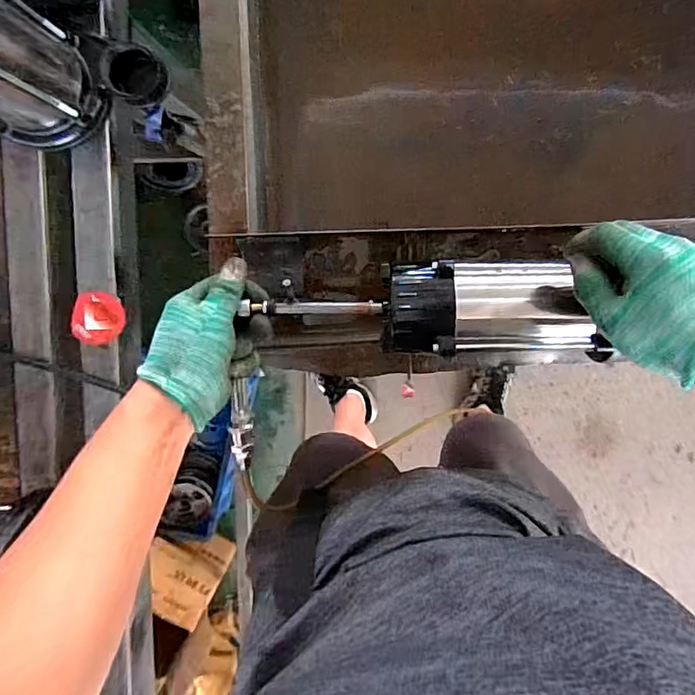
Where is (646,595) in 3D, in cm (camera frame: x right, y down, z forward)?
(18.4, 14.7, 31.2)

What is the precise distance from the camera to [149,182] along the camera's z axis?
48.18 inches

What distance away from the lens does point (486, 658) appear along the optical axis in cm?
26.5

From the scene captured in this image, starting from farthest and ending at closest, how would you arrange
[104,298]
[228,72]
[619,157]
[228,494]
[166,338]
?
[228,494], [619,157], [104,298], [228,72], [166,338]

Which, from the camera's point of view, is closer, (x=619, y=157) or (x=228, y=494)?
(x=619, y=157)

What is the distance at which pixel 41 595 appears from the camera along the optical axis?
362mm

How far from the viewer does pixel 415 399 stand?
1356mm

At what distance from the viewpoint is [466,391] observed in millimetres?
1298

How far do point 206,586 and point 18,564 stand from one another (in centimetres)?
93.4

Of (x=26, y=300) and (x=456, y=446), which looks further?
(x=456, y=446)

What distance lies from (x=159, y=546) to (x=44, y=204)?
0.911 metres

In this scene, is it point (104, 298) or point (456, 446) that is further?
point (456, 446)

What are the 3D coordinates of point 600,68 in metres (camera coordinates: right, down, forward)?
(0.366, -0.403, 0.641)

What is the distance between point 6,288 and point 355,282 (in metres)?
0.350

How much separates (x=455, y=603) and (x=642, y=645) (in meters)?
0.100

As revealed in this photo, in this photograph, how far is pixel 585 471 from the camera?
135.2 cm

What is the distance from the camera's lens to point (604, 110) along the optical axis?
62.7 centimetres

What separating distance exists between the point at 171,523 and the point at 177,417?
931 mm

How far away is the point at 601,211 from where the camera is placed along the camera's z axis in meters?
0.694

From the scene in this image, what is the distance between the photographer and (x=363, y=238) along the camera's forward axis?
1.764 feet

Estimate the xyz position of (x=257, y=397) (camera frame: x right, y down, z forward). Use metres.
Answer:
(-0.214, 0.112, 1.393)

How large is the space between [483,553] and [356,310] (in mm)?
224

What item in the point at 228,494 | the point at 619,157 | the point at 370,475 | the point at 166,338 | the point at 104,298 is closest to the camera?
the point at 166,338
